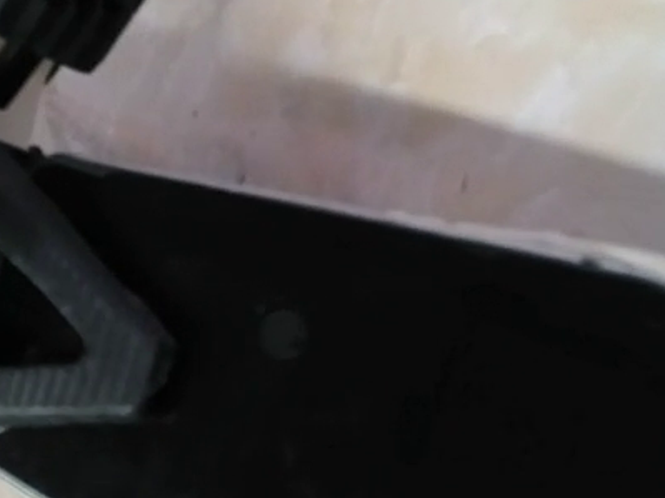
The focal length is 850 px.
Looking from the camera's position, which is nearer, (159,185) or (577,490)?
(577,490)

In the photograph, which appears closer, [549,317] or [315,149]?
[549,317]

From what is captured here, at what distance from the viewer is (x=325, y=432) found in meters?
0.13

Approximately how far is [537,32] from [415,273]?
0.07 metres

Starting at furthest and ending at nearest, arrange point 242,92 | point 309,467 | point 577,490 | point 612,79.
point 242,92 > point 612,79 > point 309,467 > point 577,490

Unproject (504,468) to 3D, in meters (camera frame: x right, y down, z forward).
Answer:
(0.023, 0.030, 0.112)

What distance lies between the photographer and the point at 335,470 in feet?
0.41

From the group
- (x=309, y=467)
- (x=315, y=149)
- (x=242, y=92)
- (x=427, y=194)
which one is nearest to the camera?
(x=309, y=467)

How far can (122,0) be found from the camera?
0.650 ft

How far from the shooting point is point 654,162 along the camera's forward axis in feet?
0.47

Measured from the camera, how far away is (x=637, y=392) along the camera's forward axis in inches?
4.15

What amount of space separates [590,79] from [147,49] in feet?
0.56

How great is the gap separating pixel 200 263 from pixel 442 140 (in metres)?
0.06

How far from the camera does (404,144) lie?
18.6cm

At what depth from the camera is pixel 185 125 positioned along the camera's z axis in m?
0.25

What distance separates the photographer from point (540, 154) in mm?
160

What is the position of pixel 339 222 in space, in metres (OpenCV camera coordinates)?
(0.001, -0.004, 0.137)

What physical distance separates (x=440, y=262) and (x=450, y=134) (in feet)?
0.19

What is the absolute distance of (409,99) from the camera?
0.618 ft

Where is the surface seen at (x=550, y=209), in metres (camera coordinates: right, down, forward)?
(0.041, -0.008, 0.156)

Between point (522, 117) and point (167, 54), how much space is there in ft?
0.47

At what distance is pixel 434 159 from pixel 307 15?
0.07 m

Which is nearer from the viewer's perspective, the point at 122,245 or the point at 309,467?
the point at 309,467
